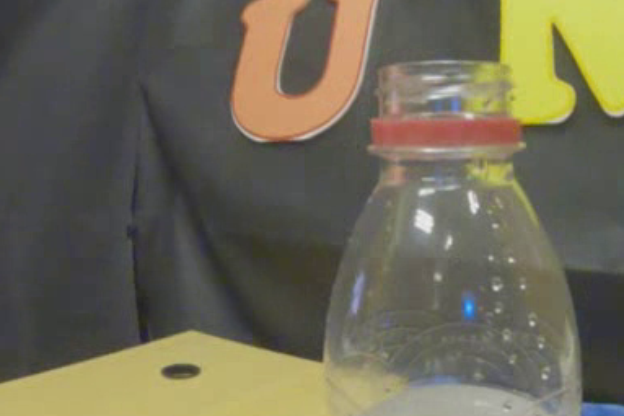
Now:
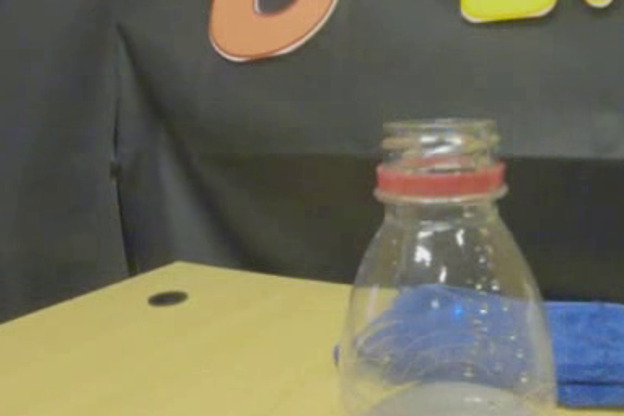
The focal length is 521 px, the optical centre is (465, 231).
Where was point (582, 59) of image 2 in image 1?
[596, 170]
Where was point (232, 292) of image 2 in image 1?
[245, 370]
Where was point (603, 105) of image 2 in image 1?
[614, 216]
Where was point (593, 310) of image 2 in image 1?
[594, 413]
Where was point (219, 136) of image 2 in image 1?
[237, 212]
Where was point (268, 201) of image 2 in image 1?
[283, 282]
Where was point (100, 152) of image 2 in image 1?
[117, 211]
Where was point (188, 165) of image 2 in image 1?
[205, 236]
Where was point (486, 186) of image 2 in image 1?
moved
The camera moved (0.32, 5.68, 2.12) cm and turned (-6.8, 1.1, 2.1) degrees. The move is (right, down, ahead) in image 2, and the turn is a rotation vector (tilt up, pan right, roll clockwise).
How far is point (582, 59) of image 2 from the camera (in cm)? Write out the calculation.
Match in image 1: (596, 170)
Lens distortion: too large to triangulate
Depth: about 48.4 cm
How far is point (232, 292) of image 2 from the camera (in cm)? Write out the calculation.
Match in image 1: (245, 370)
Lens distortion: too large to triangulate
Depth: about 65.8 cm
